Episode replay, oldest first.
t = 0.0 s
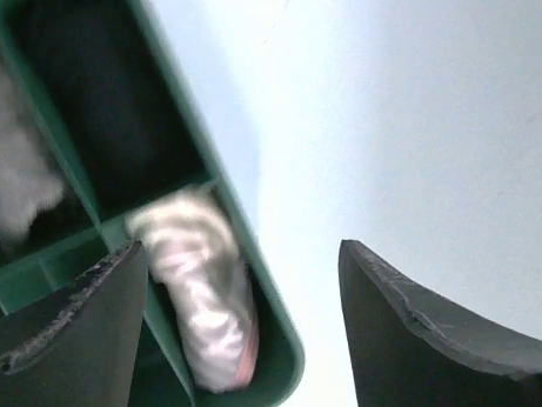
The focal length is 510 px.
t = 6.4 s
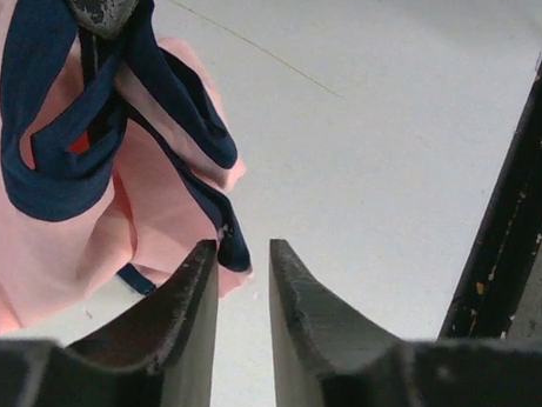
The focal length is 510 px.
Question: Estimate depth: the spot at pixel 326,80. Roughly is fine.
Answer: roughly 9 in

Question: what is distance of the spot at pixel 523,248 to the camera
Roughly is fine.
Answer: roughly 11 in

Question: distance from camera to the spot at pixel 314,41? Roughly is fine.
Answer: roughly 9 in

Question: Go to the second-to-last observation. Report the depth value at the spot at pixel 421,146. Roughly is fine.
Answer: roughly 13 in

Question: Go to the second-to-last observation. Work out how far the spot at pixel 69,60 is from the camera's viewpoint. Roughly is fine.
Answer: roughly 9 in

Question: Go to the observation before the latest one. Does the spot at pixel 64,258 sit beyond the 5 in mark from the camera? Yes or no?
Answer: yes

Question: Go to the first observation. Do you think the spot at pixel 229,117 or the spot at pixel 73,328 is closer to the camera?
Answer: the spot at pixel 73,328

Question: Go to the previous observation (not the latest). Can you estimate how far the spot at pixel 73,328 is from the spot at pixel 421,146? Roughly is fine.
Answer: roughly 11 in

